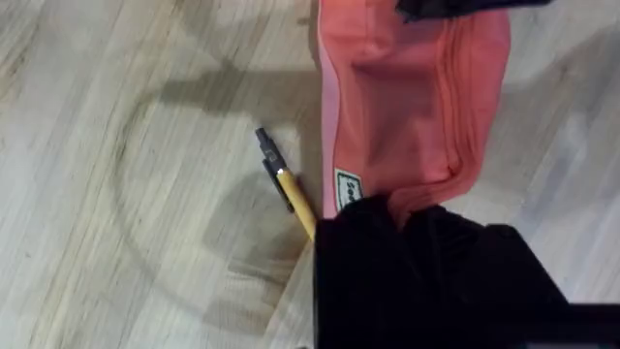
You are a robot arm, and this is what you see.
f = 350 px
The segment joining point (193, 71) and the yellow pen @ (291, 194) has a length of 4.3 in.
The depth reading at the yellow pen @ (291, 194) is 9.8 in.
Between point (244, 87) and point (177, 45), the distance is 2.1 in.
